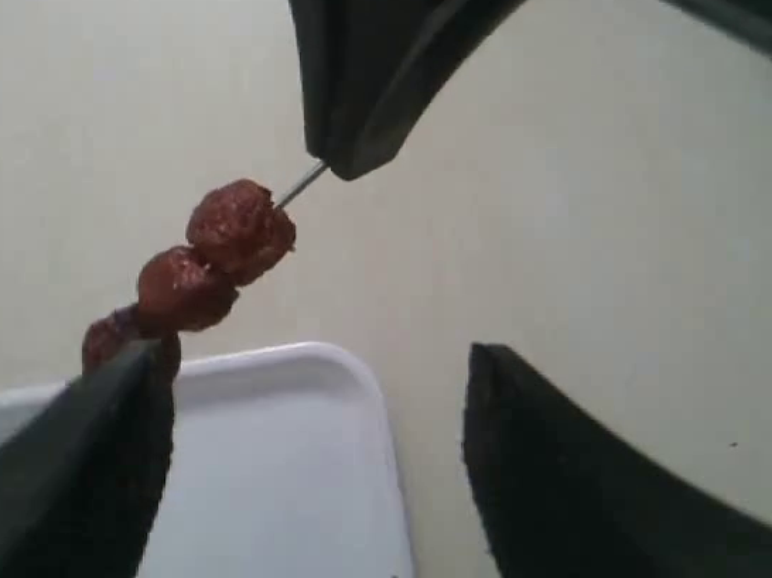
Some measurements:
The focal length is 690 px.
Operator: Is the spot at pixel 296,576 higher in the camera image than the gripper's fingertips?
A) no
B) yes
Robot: A
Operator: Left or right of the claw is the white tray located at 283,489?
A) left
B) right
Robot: A
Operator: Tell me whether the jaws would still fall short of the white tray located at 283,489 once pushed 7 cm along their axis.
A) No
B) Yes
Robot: B
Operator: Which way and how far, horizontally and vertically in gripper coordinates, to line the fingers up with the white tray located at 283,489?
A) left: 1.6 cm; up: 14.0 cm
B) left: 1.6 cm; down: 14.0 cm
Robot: B
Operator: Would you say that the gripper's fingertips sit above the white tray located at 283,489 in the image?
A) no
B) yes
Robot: B
